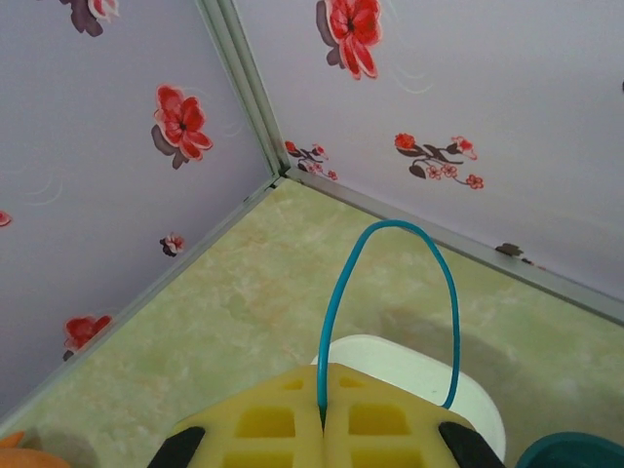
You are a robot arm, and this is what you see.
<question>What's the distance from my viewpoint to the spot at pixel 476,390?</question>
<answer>about 30 centimeters</answer>
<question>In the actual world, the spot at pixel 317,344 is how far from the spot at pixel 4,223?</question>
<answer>about 38 centimeters</answer>
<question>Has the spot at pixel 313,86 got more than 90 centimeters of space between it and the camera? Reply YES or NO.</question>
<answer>NO</answer>
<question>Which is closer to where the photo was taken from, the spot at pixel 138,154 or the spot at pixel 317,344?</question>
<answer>the spot at pixel 317,344</answer>
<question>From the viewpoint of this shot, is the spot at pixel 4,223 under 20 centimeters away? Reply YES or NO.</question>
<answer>NO</answer>
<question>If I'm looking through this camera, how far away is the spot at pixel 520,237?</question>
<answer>about 43 centimeters</answer>
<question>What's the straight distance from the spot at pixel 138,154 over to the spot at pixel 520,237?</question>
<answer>about 49 centimeters</answer>
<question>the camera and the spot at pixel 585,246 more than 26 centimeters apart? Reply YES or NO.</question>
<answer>YES</answer>
